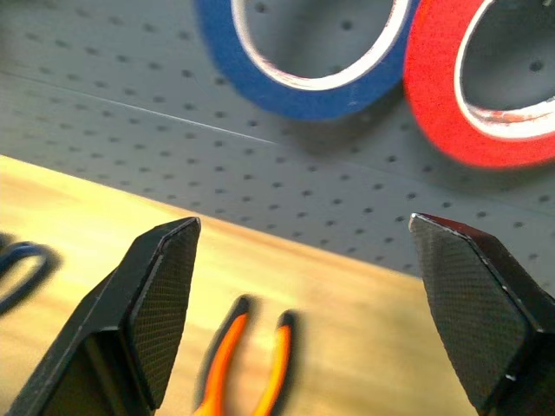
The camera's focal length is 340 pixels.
> Camera distance of the spot at (422, 189)?
A) 6.5 inches
B) 10.3 inches
B) 10.3 inches
> Can you see whether the spot at (14, 269) or the spot at (140, 238) is farther from the camera?
A) the spot at (140, 238)
B) the spot at (14, 269)
B) the spot at (14, 269)
> Which one's further back, the spot at (544, 81) or the spot at (109, 95)?
A) the spot at (109, 95)
B) the spot at (544, 81)
A) the spot at (109, 95)
> distance from the spot at (78, 107) to the spot at (109, 95)?
A) 1.8 inches
B) 1.0 inches
A) 1.8 inches
> depth of the spot at (78, 107)
A) 4.0 inches
B) 12.2 inches
C) 5.8 inches
D) 8.4 inches
B) 12.2 inches
> How far is the spot at (140, 238) from the spot at (422, 189)?
A) 21.3 inches
B) 9.2 inches
C) 6.1 inches
D) 14.0 inches
B) 9.2 inches
